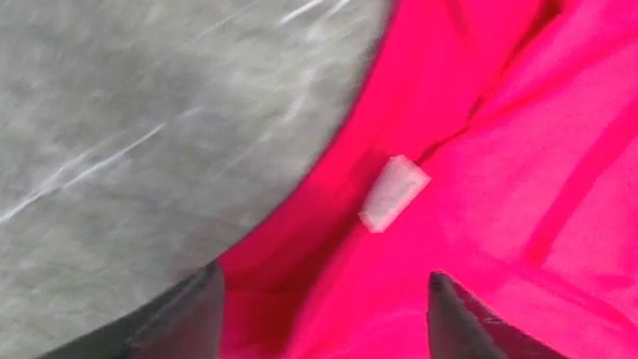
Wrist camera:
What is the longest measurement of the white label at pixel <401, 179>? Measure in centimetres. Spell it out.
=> three centimetres
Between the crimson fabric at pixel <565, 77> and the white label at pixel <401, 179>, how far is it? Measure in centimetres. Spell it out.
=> nine centimetres
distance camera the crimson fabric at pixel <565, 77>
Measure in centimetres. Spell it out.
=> twenty-four centimetres
